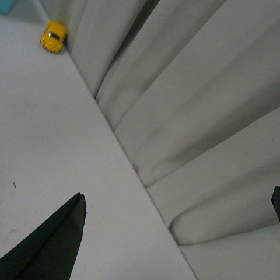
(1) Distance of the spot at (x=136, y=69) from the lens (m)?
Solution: ~0.413 meters
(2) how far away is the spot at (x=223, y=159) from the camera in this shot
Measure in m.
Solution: ~0.297 meters
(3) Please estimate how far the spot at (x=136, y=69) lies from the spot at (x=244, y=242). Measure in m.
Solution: ~0.321 meters
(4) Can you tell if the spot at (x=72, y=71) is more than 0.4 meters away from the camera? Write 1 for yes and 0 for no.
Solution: 1
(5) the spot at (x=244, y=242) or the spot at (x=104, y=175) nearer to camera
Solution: The spot at (x=244, y=242)
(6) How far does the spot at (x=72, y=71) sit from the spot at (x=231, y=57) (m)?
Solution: ~0.391 meters
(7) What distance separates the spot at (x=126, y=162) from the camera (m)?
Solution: ~0.489 meters
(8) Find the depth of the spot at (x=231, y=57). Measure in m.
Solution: ~0.270 meters
